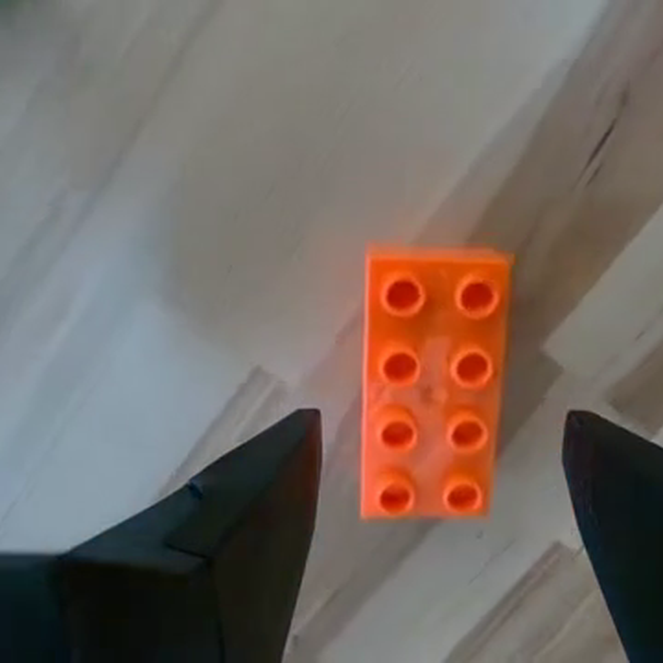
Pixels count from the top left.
* **TCP to the orange brick seen at (433, 385) along tool axis (cm):** 2.7
* **the orange brick seen at (433, 385) offset left or right (cm; positive means right):** -0.2
